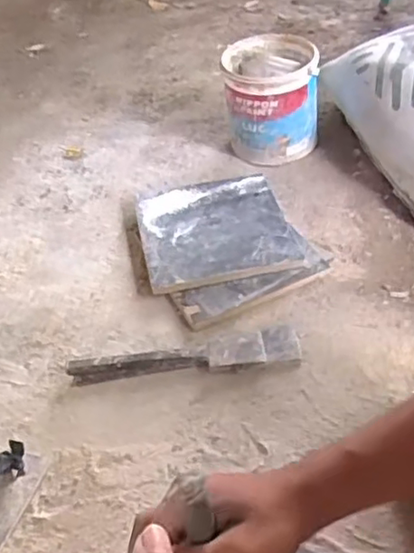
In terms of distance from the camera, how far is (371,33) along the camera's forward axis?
1572mm

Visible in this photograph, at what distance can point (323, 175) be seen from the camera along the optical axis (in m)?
1.161

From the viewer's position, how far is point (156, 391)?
874 mm

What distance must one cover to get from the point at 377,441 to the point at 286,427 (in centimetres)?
42.3

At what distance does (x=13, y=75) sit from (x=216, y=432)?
1.080 metres

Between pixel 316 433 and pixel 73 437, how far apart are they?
0.318 metres

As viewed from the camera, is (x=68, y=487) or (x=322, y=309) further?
(x=322, y=309)

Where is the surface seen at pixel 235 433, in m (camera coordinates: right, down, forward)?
(0.038, 0.203, 0.831)

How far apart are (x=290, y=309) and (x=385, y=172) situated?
13.22 inches

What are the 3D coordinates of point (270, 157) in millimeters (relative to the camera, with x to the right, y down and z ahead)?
(122, -226, 1176)

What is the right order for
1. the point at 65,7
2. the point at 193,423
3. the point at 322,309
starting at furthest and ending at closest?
the point at 65,7 > the point at 322,309 > the point at 193,423

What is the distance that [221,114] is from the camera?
1.309 meters

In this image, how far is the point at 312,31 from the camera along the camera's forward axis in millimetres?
1588

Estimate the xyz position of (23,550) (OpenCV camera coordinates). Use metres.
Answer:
(-0.211, 0.313, 0.745)

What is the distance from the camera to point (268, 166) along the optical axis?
118.8 centimetres

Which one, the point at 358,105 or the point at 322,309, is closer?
the point at 322,309

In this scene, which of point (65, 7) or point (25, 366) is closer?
point (25, 366)

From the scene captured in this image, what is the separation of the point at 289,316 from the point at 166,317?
0.608ft

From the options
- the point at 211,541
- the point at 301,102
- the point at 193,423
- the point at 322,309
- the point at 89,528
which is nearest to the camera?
the point at 211,541

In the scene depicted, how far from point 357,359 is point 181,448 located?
27.2cm

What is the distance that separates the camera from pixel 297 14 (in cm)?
164.9

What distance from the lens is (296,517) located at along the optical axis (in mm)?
411

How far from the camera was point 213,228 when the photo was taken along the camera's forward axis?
1042 mm
